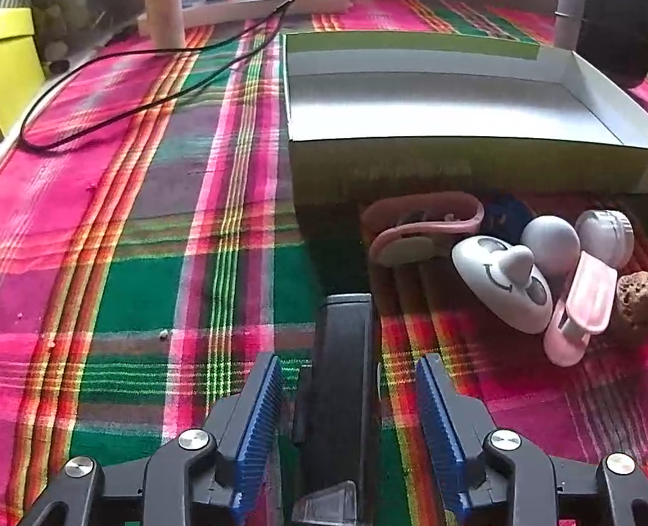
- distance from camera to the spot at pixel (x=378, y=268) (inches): 6.1
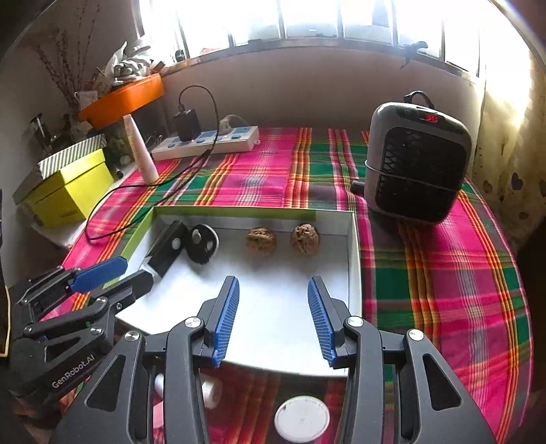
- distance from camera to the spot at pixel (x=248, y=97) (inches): 18.4
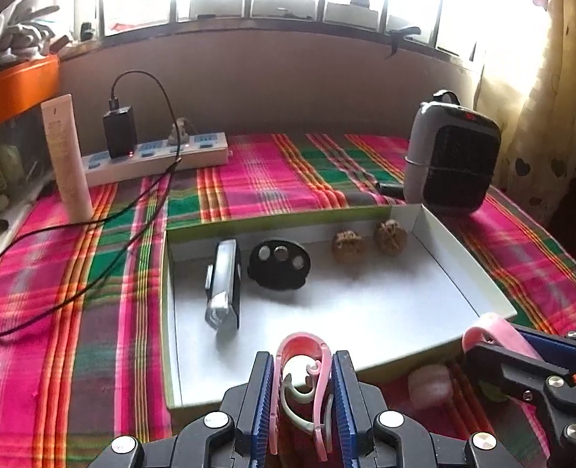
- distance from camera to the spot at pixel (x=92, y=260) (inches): 9.7
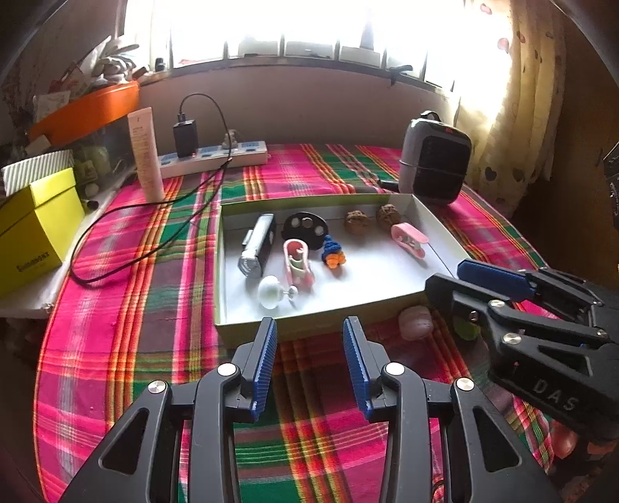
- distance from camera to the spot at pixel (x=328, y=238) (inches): 9.0
